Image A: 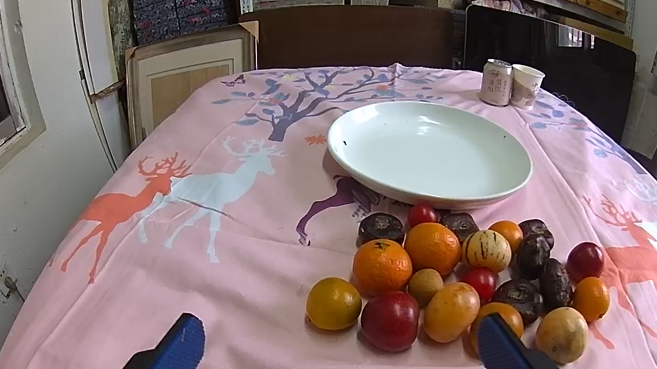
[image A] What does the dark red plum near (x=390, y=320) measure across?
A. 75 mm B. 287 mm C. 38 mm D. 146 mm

C

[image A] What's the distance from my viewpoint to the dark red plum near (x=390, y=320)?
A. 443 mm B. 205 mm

B

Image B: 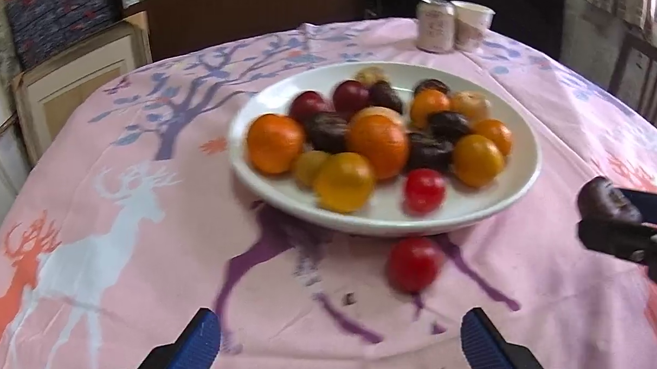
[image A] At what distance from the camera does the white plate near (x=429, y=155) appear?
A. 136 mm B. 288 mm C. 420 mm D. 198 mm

C

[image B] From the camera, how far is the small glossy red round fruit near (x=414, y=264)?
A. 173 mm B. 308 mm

A

